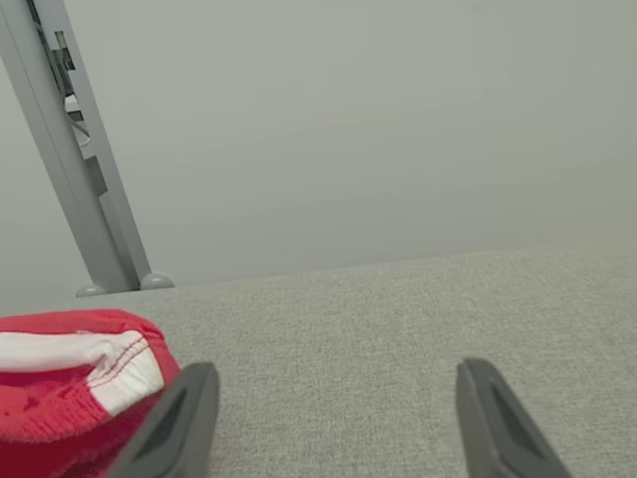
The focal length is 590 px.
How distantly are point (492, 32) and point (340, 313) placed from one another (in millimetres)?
365

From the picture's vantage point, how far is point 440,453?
20.8 cm

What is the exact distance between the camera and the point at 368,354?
0.276 m

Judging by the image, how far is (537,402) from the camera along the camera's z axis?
230mm

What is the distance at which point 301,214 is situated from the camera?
0.648m

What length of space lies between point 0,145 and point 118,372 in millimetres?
530

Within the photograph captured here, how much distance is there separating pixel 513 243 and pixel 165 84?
394mm

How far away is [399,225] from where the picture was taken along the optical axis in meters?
0.646

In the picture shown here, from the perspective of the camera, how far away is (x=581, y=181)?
0.610 metres

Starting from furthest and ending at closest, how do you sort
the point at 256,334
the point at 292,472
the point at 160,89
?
the point at 160,89
the point at 256,334
the point at 292,472

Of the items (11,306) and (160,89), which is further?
(11,306)

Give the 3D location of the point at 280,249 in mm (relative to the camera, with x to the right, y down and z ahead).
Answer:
(-44, 13, 667)

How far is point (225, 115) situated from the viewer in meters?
0.611

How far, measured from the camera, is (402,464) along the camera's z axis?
0.205 metres

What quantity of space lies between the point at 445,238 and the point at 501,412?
57.1 cm

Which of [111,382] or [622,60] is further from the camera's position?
[622,60]

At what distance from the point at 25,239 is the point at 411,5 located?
0.473m

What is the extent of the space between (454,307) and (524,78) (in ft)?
1.139

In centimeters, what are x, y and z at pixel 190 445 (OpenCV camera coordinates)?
(-1.9, 3.0, 8.2)

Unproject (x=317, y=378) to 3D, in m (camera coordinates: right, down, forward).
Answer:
(-0.001, 0.063, 0.261)

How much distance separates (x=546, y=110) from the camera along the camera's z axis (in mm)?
585

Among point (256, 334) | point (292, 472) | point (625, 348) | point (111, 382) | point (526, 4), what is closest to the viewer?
point (111, 382)

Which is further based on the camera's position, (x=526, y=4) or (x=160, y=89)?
(x=160, y=89)
